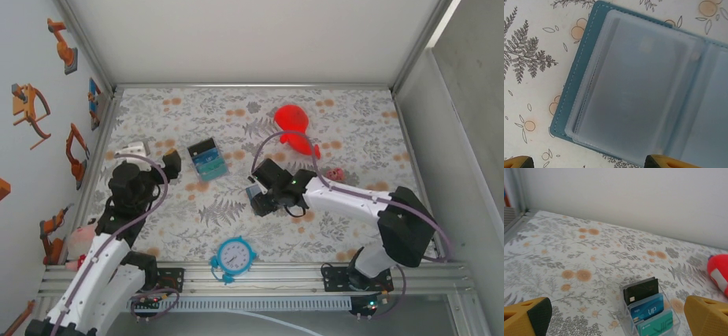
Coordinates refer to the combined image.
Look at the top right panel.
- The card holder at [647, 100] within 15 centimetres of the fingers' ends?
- Yes
